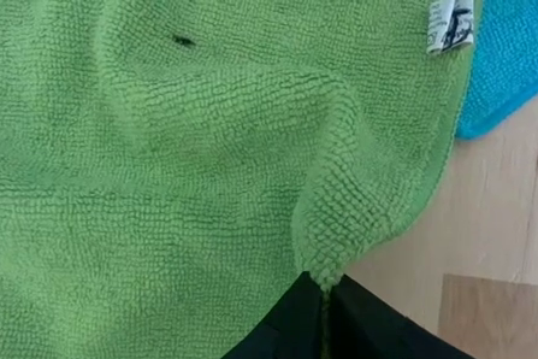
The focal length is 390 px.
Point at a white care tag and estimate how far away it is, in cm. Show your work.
Pixel: (450, 28)
Edge pixels: (429, 27), (473, 27)
Size in pixels = 473 - 429 = 44 px
Real size ≈ 1.5 cm
Distance from the camera = focal length * real size / size in pixels = 390 * 1.5 / 44 = 13.3 cm
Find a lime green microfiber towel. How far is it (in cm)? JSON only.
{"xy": [166, 151], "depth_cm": 13.1}
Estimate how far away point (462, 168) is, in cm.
14.9
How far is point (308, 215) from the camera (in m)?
0.113
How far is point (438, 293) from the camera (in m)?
0.145
